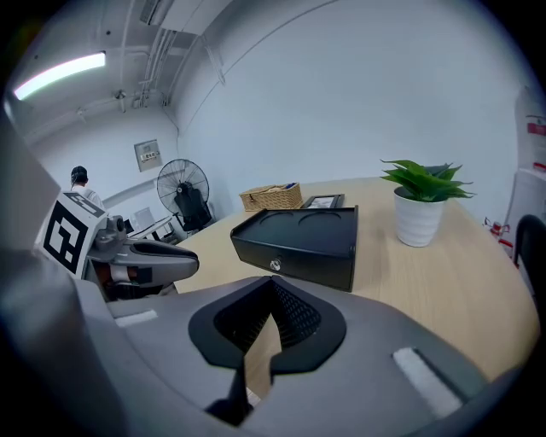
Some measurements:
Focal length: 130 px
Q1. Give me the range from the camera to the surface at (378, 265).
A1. 6.9 inches

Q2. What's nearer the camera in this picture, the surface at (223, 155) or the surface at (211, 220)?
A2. the surface at (223, 155)

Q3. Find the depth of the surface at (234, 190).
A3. 63.6 inches

